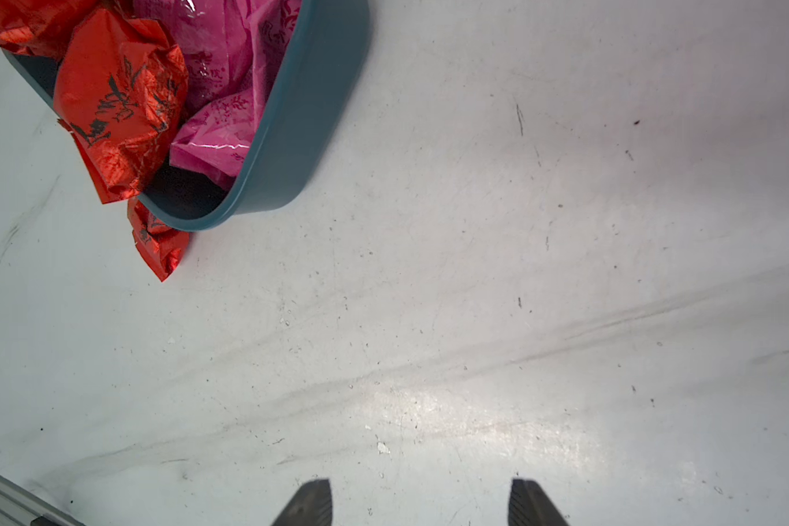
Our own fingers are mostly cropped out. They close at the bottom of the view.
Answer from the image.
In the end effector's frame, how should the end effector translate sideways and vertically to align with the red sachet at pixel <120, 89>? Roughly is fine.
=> 6in left and 3in up.
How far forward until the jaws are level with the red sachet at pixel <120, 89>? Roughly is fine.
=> ~6in.
